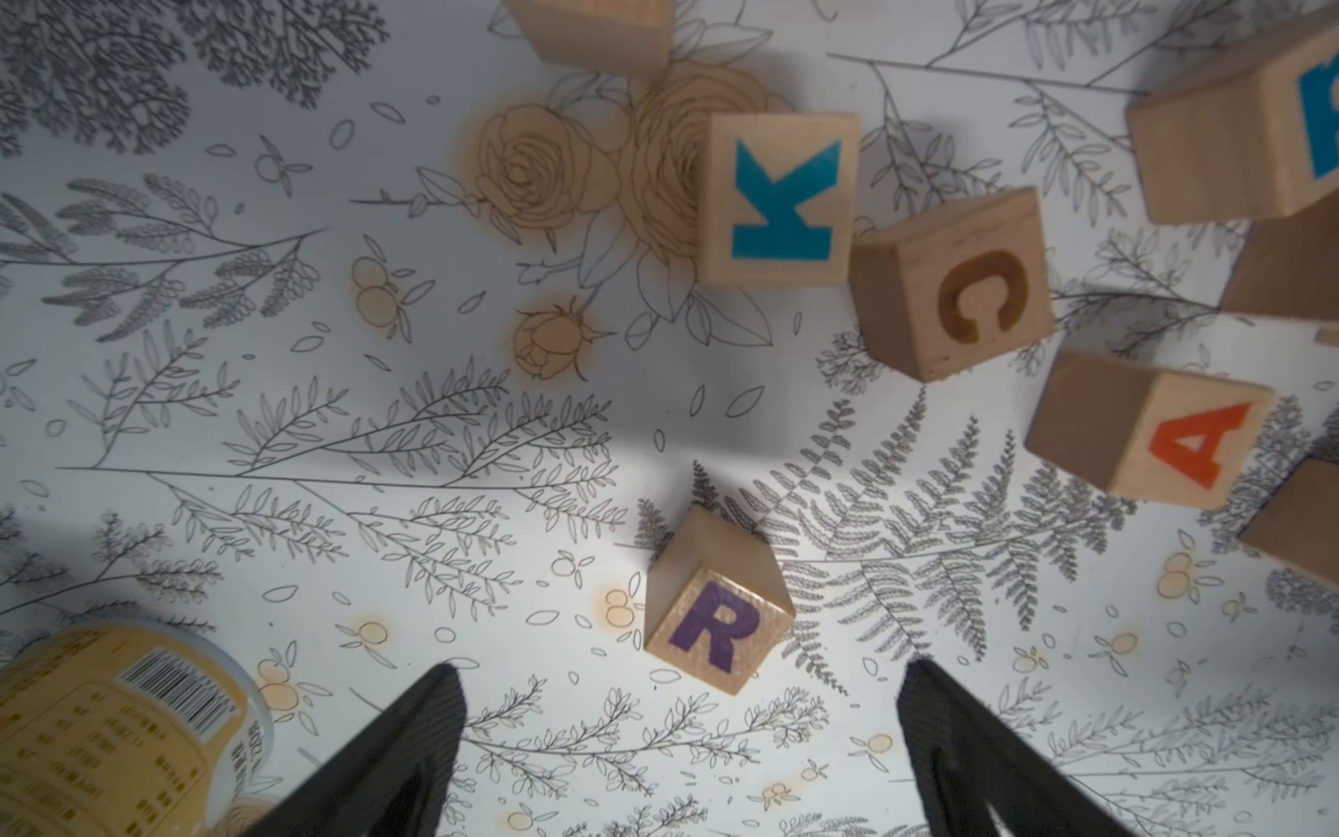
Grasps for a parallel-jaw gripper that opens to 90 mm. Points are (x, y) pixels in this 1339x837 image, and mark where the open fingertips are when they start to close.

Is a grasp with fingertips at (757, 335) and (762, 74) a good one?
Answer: Yes

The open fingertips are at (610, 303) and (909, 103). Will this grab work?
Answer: Yes

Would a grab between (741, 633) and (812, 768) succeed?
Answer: No

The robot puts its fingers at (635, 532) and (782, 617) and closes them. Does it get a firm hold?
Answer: Yes

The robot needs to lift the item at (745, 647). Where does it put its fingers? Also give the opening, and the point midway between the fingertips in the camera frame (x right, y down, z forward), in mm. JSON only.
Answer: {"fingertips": [[602, 513], [801, 644]], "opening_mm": 75, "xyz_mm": [9, 47, 141]}

